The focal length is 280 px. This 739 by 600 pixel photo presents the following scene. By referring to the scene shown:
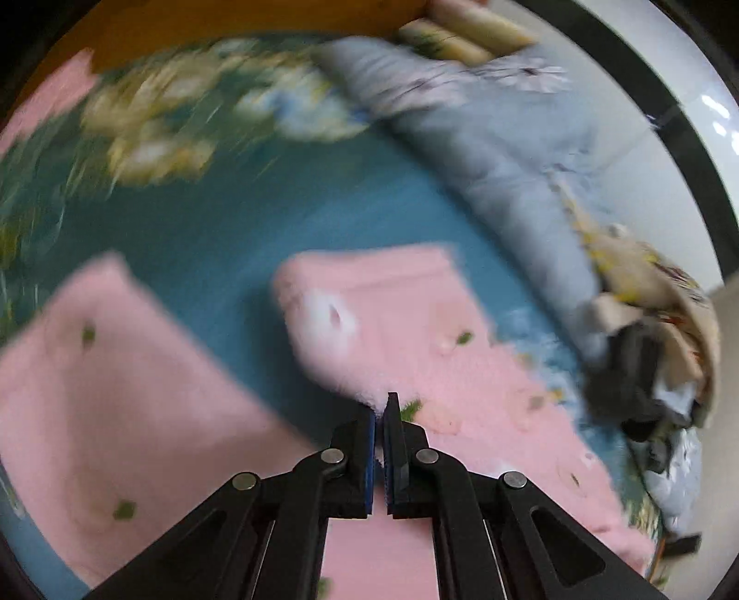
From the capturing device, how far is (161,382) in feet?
0.438

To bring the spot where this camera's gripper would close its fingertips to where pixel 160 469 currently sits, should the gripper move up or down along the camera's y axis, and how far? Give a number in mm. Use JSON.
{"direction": "down", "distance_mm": 53}

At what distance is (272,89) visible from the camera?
0.266 meters

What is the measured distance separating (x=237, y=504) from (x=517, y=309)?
12.27 inches

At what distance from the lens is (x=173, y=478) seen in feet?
0.373

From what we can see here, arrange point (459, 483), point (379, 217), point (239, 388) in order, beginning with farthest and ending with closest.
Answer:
point (379, 217), point (239, 388), point (459, 483)

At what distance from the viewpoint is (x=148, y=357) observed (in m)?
0.134

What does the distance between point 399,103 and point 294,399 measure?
0.349 metres

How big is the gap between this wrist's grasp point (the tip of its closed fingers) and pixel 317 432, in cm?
5.9

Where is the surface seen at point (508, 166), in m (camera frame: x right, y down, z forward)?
(0.177, -0.206, 0.305)

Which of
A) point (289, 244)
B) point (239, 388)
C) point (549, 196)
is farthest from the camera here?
point (549, 196)

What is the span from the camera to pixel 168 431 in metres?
0.126

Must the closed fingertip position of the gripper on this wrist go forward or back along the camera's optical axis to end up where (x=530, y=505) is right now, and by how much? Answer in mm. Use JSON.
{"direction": "back", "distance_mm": 80}

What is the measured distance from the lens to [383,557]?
0.461ft

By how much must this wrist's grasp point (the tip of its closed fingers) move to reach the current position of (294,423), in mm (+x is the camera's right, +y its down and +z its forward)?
(-49, 28, 30)

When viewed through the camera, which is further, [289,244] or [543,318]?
[543,318]

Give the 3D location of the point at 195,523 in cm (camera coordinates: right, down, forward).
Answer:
(-4.2, 4.7, 4.3)

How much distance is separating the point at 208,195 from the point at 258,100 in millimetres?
182

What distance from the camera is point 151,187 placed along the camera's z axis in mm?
163

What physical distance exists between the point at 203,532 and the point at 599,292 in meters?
0.452

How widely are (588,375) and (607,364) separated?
32 millimetres

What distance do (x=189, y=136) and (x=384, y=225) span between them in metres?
0.227

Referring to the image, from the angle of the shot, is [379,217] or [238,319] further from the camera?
[379,217]

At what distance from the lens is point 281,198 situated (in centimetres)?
21.4

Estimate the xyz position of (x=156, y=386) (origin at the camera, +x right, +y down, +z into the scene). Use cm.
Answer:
(-13.3, 4.0, 13.1)

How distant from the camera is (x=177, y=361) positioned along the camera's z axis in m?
0.143
